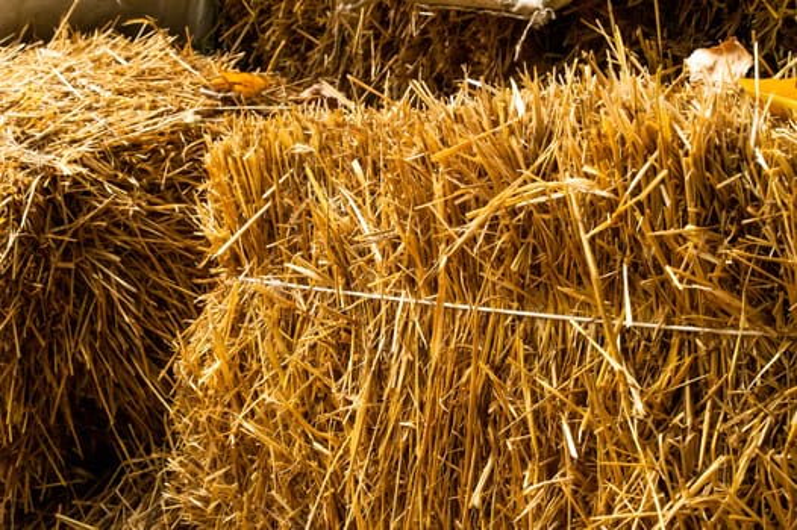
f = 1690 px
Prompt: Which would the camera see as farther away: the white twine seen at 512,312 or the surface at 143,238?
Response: the surface at 143,238

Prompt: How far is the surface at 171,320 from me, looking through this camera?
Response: 1.73 m

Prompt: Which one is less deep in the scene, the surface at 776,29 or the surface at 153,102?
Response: the surface at 776,29

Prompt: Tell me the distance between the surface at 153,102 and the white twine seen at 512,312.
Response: 0.63 m

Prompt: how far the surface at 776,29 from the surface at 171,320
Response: 0.66 m

